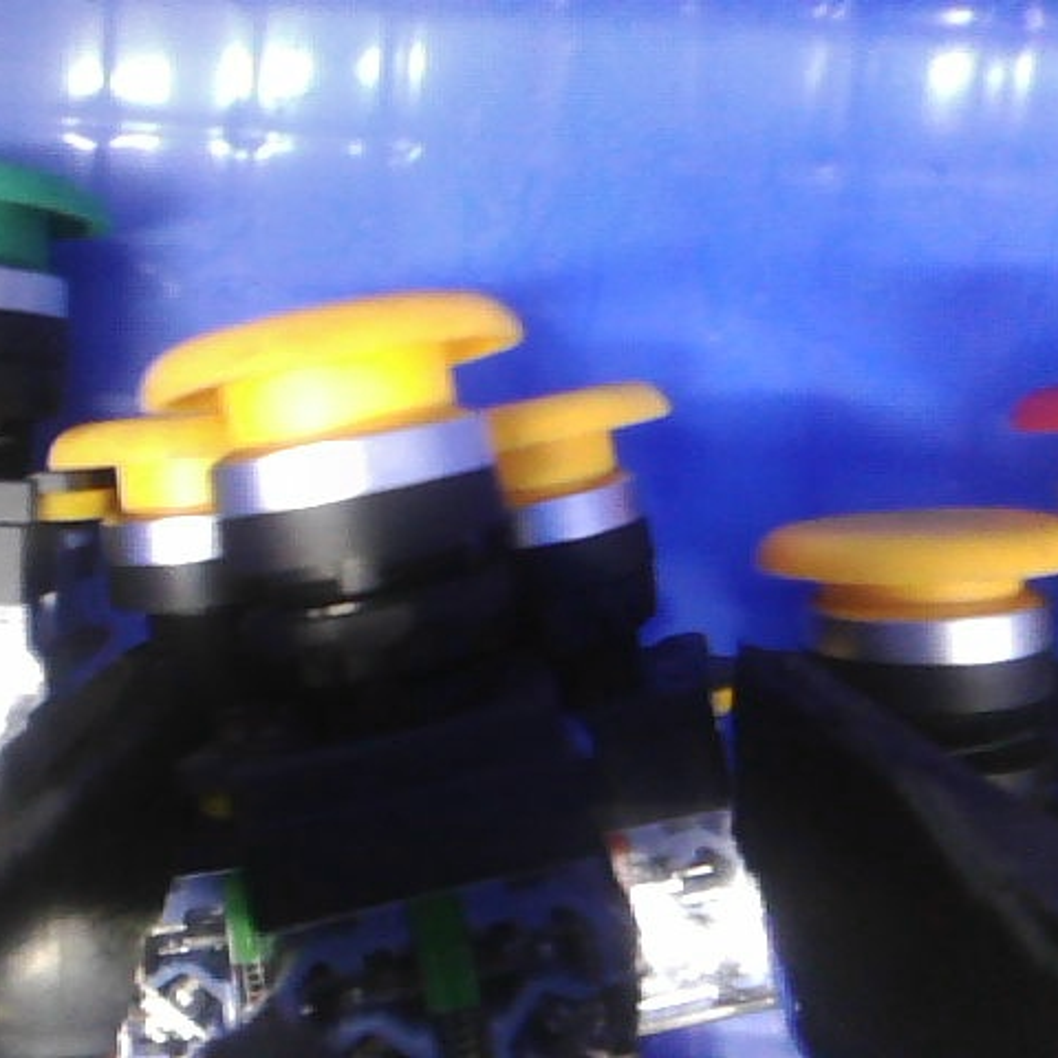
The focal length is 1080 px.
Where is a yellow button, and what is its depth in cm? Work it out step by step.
Location: (353, 364)
Edge pixels: (321, 307), (343, 433)
Size in the image = √((343 − 321)² + (433 − 307)²) = 128 px
True size ≈ 1.2 cm
Depth = focal length × true size / size in the image = 1080 × 1.2 / 128 = 10.1 cm
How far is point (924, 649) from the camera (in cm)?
12.7
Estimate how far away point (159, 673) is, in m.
0.109
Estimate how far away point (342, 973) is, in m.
0.096
